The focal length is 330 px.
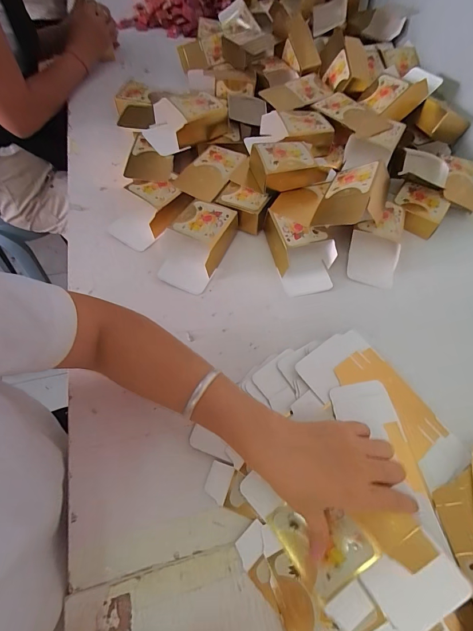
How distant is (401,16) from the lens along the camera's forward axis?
66.7 cm

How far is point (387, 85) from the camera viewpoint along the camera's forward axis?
591mm

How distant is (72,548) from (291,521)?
0.203 m

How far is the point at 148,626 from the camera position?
0.276 meters

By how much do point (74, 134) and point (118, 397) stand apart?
566 mm

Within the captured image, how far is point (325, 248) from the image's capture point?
47.7 cm

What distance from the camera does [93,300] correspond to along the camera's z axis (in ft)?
1.088

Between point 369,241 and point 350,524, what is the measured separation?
364mm

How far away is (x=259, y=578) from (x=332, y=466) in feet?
0.418

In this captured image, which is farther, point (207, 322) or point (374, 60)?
point (374, 60)

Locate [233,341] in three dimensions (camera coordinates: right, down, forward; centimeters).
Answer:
(-0.3, 3.4, 42.7)

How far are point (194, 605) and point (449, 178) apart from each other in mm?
657

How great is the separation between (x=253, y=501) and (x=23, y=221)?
33.83 inches

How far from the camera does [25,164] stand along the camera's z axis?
0.738 meters

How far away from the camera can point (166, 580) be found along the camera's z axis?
0.292 m

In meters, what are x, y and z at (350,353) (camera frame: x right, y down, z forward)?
(0.141, 0.046, 0.408)

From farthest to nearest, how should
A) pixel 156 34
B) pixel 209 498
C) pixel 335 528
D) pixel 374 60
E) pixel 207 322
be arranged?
pixel 156 34, pixel 374 60, pixel 207 322, pixel 209 498, pixel 335 528

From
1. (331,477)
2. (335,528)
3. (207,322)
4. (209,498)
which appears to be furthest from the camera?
(207,322)

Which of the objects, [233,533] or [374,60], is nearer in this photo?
[233,533]

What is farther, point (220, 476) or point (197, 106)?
point (197, 106)

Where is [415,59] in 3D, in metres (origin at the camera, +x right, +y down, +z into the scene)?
(0.360, -0.516, 0.666)

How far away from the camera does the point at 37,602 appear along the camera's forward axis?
247 mm

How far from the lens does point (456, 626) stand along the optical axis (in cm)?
27.8
